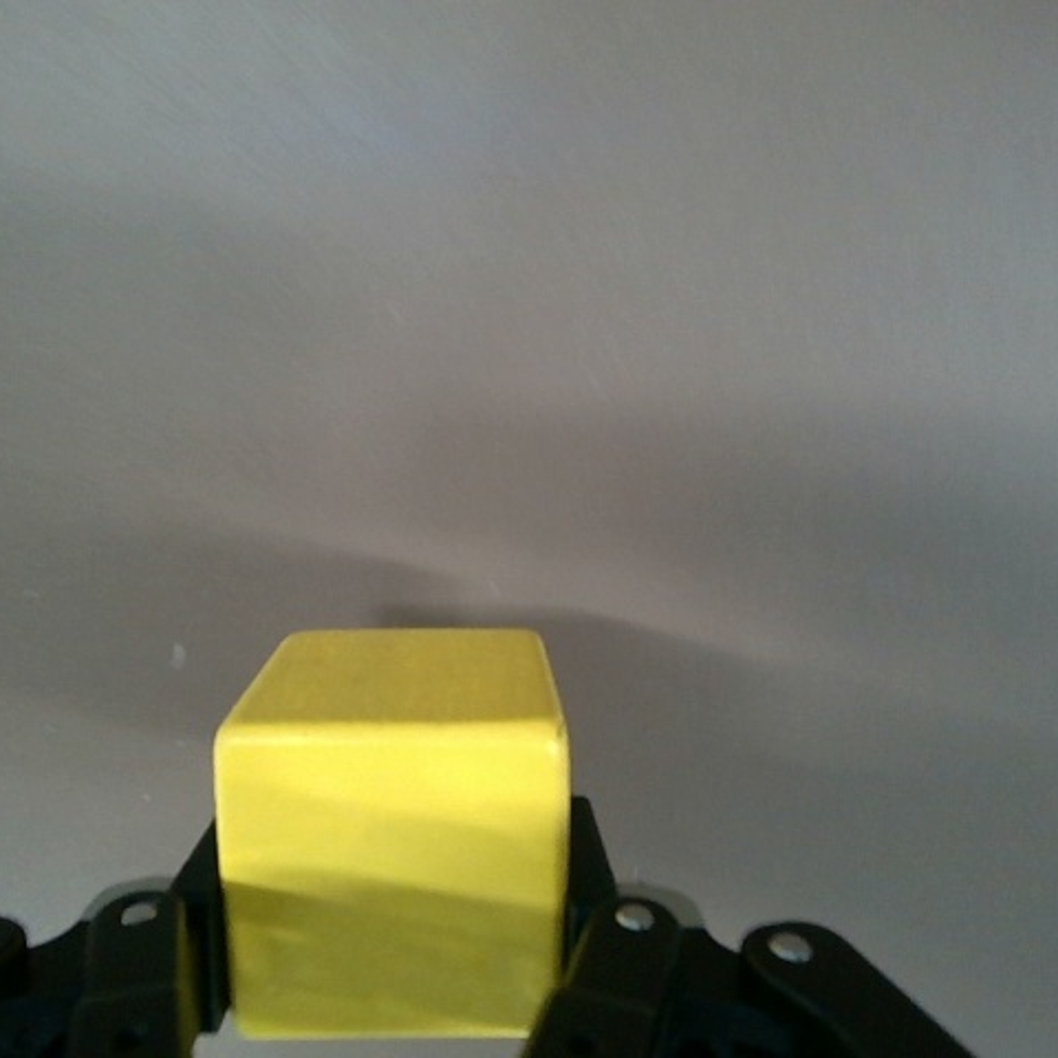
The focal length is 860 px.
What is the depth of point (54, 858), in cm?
23.1
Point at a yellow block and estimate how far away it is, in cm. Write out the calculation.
Location: (393, 761)
Edges: (219, 834), (565, 834)
Size in pixels = 565 - 219 = 346 px
Physical size ≈ 5.1 cm
Depth = focal length × physical size / size in pixels = 860 × 5.1 / 346 = 12.7 cm
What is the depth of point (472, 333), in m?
0.18
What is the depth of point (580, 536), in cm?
18.8
